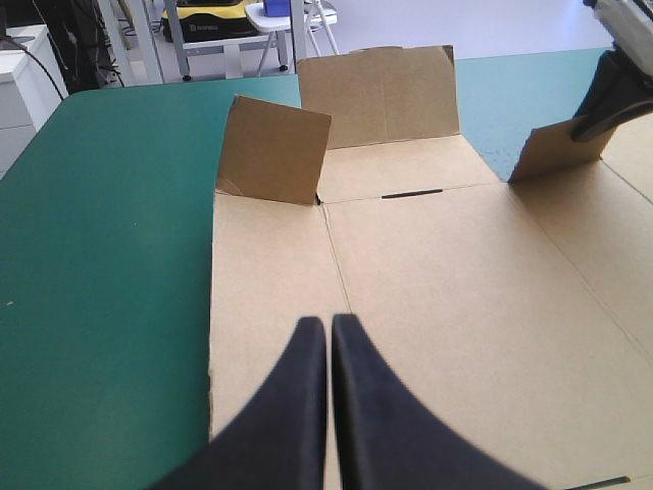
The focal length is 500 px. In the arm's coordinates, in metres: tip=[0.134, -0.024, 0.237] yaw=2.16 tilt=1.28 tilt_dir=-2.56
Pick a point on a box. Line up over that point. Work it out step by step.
Box: at (502, 295)
Where the gripper would land: below the image
Gap right in the image ~ 0.131 m
Gap up in the image ~ 0.181 m
Image right, in the arm's axes = (cos(yaw), sin(yaw)) = (cos(2.16), sin(2.16)) = (-0.556, 0.831)
Image up, in the arm's axes = (-sin(yaw), cos(yaw)) = (-0.831, -0.556)
Move = gap right * image right + gap up * image up = 0.131 * (-0.556, 0.831) + 0.181 * (-0.831, -0.556) = (-0.223, 0.008) m
Goal = tip + move = (0.134, -0.024) + (-0.223, 0.008) = (-0.089, -0.016) m
Distance to move = sqrt((-0.223)**2 + 0.008**2) = 0.223 m
Lined up already (within 0.02 m)? 0.223 >= 0.02, so no
